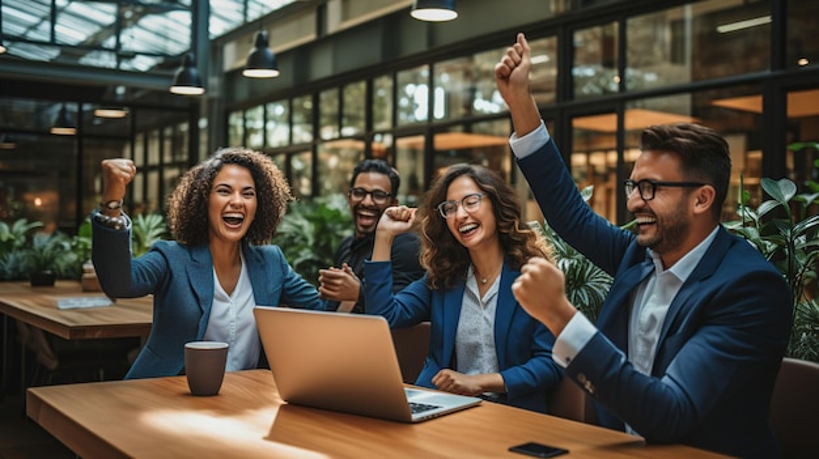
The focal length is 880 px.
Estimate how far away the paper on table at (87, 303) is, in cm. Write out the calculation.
Edges: (56, 304), (112, 301)
Actual size ≈ 30.0 cm
Apparent size = √((112 - 56)² + (304 - 301)²) = 56 px
Depth = focal length · actual size / apparent size = 880 · 30.0 / 56 = 471.4 cm
